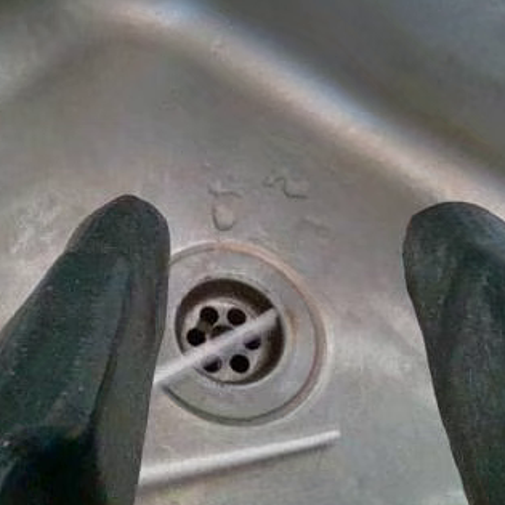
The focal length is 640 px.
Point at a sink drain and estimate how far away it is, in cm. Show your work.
Pixel: (223, 286)
Edges: (233, 423), (253, 249)
Size in pixels = √((253 - 233)² + (423 - 249)²) = 175 px
Physical size ≈ 8.4 cm
Depth = focal length · physical size / size in pixels = 640 · 8.4 / 175 = 30.7 cm
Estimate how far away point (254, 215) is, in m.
0.333
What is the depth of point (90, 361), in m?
0.062
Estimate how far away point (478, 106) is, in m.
0.316
